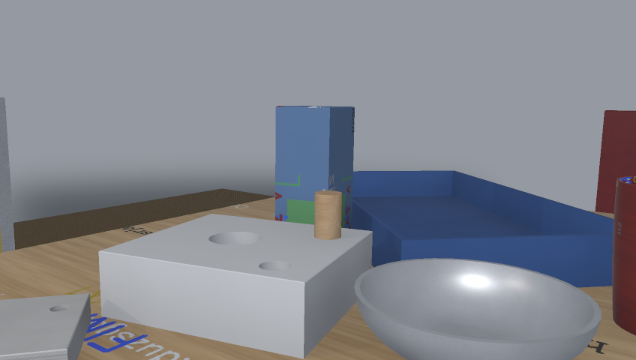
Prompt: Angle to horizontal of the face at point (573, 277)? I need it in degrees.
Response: 90

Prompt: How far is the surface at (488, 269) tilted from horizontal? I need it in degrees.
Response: 80

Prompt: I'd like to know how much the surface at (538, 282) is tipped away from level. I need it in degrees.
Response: 79

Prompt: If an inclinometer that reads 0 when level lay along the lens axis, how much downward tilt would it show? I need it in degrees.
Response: 8

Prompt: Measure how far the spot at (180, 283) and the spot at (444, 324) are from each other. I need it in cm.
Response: 15

